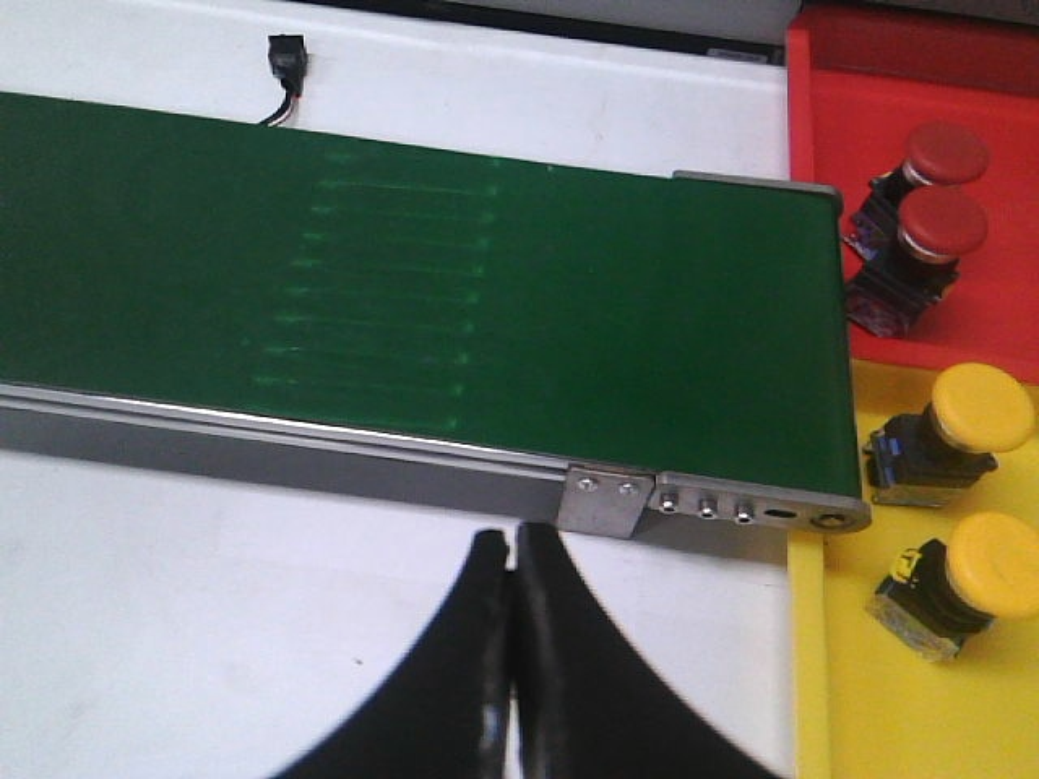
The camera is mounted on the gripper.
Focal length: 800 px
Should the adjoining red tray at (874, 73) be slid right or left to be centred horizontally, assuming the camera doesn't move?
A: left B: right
A
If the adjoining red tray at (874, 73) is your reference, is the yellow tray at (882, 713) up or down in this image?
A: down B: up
A
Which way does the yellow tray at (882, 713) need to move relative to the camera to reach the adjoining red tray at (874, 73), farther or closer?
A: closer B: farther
B
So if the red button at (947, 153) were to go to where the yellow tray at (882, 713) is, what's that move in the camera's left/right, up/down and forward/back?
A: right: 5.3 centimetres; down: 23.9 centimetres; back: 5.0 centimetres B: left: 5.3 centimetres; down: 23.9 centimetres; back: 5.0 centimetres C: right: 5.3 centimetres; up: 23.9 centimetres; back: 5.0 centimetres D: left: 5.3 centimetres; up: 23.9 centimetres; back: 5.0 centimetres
B
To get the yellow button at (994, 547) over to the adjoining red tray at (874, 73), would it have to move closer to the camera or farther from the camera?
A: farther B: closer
A
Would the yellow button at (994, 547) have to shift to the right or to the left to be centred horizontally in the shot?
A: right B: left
B
